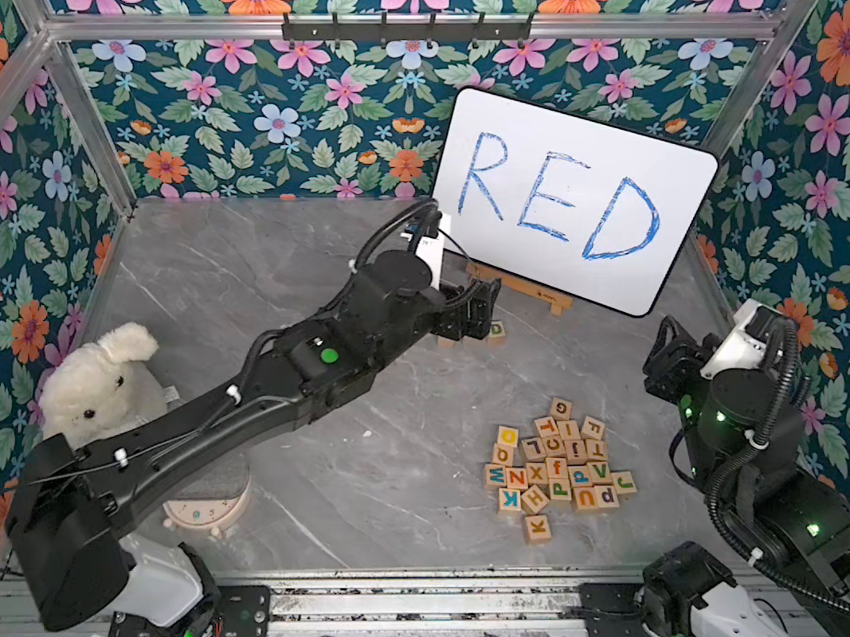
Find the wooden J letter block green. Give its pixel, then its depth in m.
(624, 483), 0.839 m
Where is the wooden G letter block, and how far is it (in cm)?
(561, 409), 90.6 cm
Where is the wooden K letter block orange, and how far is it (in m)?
(536, 524), 0.801 m
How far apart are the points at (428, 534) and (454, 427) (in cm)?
16.6
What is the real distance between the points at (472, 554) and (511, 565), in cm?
5.6
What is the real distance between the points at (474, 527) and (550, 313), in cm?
40.0
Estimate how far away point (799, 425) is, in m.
0.468
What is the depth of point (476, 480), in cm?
86.8
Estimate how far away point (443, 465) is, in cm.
88.7
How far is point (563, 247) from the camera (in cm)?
99.1
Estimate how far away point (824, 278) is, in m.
0.899
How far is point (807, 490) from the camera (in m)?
0.495
